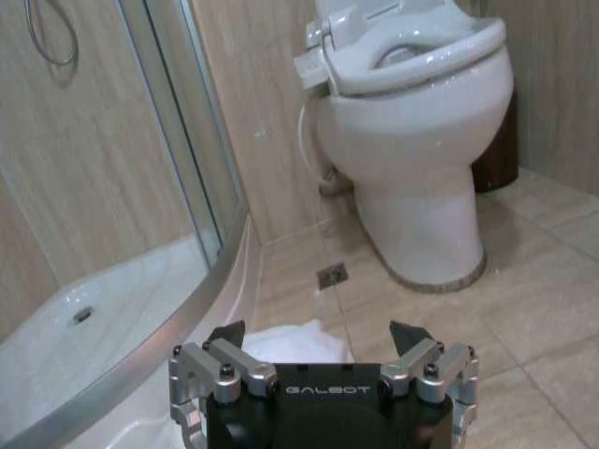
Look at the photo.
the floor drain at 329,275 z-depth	104.3 centimetres
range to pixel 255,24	113.8 centimetres
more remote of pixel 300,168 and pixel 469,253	Pixel 300,168
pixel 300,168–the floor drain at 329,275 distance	40.4 centimetres
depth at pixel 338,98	79.0 centimetres
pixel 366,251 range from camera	108.0 centimetres
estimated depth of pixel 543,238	83.9 centimetres
